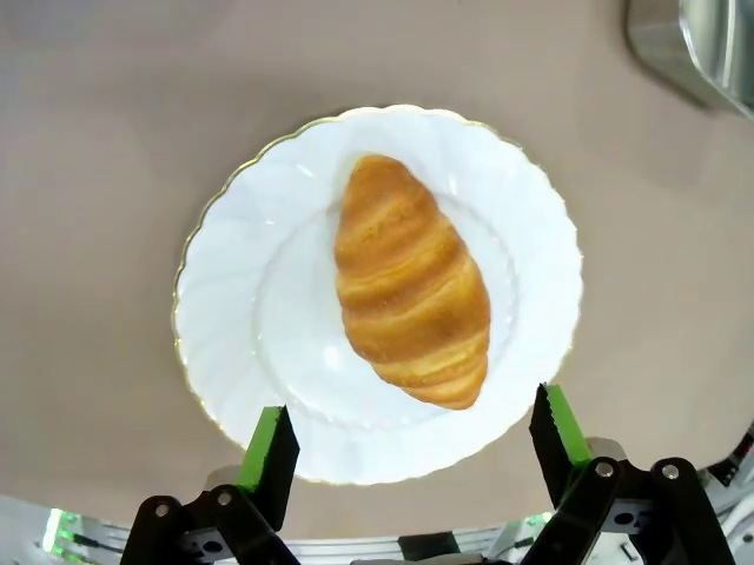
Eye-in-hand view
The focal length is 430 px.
- I'm curious how wide the bread is.
a. 38.4cm
b. 11.8cm
c. 21.3cm
d. 6.6cm
- d
- Now determine: the plate or the bread, which is farther from the camera?
a. the bread
b. the plate
- b
